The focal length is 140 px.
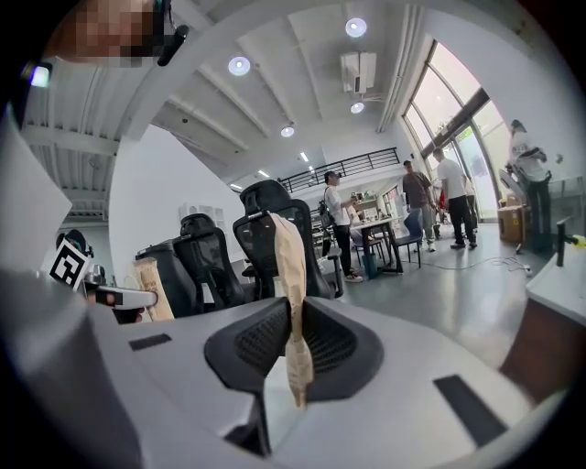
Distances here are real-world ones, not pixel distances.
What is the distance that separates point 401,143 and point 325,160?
3.14 m

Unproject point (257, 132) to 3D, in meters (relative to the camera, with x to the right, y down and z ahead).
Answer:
(-1.800, -4.465, 5.348)

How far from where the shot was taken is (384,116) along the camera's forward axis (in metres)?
3.77

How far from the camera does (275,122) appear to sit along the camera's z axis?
5011 mm

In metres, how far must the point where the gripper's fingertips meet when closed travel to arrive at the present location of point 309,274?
0.68

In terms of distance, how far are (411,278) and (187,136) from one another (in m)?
7.61

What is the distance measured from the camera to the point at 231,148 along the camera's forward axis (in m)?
5.67

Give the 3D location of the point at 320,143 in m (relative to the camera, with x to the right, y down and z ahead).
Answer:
(0.964, -3.771, 5.324)

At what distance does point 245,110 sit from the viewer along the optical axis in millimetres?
3980

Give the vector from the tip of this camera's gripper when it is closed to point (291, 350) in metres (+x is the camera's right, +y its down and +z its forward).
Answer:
(0.002, 0.049, -0.010)

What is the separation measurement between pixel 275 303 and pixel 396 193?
21.107ft

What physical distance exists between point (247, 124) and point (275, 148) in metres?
1.61

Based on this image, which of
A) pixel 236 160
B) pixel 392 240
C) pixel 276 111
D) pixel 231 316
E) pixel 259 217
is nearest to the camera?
pixel 231 316

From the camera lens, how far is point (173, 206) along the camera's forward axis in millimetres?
1978

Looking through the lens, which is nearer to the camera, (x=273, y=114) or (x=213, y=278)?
(x=213, y=278)

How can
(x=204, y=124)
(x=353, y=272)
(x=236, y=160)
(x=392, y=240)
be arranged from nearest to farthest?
(x=392, y=240) → (x=353, y=272) → (x=204, y=124) → (x=236, y=160)

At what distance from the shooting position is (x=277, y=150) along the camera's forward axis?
18.779 ft

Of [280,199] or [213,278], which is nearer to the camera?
[280,199]

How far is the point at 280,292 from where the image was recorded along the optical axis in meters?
0.73

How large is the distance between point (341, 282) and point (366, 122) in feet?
21.70

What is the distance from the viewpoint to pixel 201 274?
0.87 metres

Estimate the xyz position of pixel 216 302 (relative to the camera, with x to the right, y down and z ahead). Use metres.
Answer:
(-0.577, 0.511, 0.837)

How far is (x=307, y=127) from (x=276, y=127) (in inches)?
53.48

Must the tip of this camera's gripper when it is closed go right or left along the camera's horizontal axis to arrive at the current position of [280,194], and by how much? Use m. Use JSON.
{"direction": "left", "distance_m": 0.083}

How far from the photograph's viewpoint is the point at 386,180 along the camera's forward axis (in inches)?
190.73

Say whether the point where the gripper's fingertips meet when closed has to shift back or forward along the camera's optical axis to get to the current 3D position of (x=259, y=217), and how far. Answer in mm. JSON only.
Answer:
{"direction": "forward", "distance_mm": 596}

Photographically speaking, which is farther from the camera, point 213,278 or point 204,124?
point 204,124
